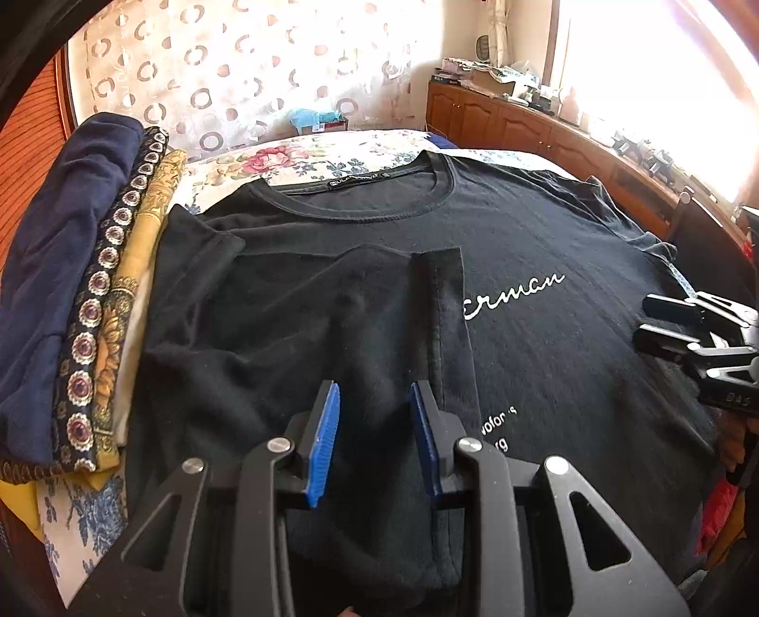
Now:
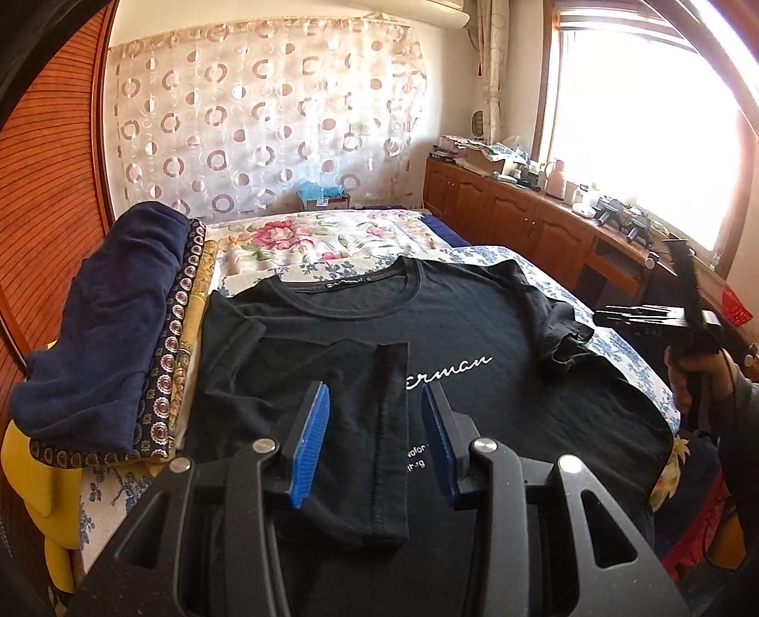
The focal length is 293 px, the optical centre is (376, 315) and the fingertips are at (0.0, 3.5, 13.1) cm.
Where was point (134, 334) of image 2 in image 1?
[53, 280]
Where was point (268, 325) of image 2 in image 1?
[248, 239]
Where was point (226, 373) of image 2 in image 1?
[179, 314]
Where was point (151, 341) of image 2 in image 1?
[69, 283]
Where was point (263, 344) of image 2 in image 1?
[240, 265]
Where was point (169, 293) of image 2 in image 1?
[106, 214]
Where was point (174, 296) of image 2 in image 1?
[112, 216]
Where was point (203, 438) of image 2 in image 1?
[148, 425]
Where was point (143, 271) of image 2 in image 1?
[73, 193]
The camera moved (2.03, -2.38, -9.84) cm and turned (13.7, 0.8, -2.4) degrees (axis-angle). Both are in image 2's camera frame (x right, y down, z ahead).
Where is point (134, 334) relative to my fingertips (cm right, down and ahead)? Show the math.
In image 1: (53, 280)
Lens distortion: too large to triangulate
Estimated depth ≈ 18.2 cm
Right of the camera ≈ -20.2 cm
Down from the camera ≈ 1.6 cm
From the fingertips = (right, down, depth) - fingertips = (-20.2, 1.6, 18.2) - (0.0, 3.5, 13.1) = (-20.2, -1.9, 5.1) cm
Is that point where the fingertips would close? no
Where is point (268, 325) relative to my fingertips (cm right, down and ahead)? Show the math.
In image 1: (248, 239)
Lens distortion: too large to triangulate
Estimated depth ≈ 30.3 cm
Right of the camera ≈ -11.7 cm
Down from the camera ≈ 1.1 cm
From the fingertips = (right, down, depth) - fingertips = (-11.7, 1.1, 30.3) - (0.0, 3.5, 13.1) = (-11.7, -2.4, 17.2) cm
Is that point where the fingertips would close? no
